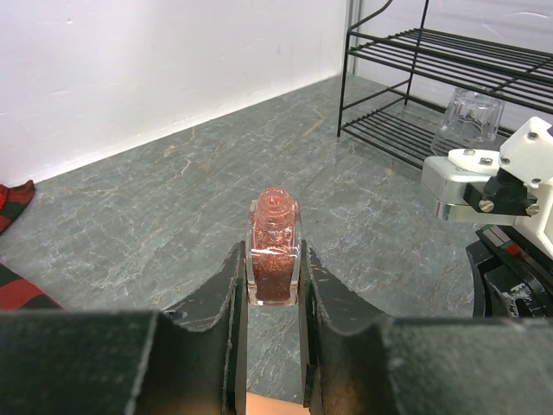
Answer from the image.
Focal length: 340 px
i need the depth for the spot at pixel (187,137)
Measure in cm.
60.1cm.
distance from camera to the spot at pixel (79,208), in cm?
46.2cm.
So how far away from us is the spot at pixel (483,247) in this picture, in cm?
19.5cm.
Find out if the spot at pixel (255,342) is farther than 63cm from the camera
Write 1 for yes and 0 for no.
0
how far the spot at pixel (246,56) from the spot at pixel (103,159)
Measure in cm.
33.6cm.
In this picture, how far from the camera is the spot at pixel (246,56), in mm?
670mm.
